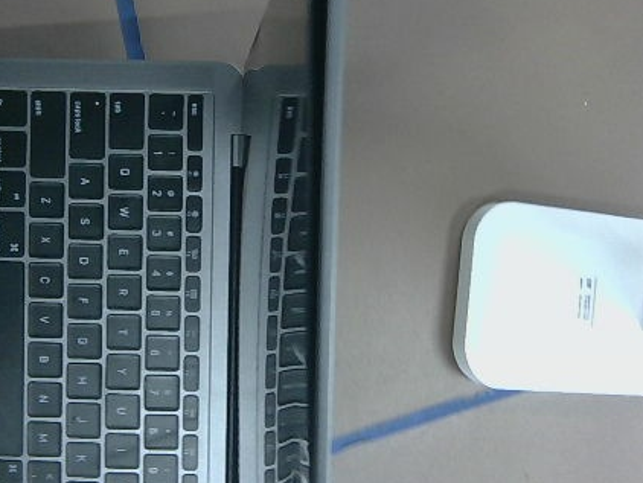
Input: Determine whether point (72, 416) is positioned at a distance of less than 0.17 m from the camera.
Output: no
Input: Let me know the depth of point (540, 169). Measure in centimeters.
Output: 49.6 cm
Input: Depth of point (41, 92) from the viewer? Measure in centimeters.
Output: 31.9 cm
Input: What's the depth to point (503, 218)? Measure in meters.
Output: 0.471 m
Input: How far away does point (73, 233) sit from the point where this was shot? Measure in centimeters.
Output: 32.3 cm
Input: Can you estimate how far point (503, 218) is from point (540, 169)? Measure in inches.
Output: 2.1 in
